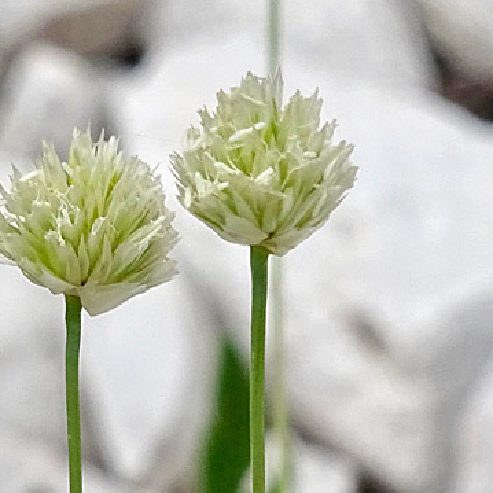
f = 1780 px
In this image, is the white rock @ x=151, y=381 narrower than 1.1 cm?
Nope

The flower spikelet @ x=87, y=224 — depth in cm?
About 14.6 cm

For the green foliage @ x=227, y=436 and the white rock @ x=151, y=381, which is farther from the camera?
The white rock

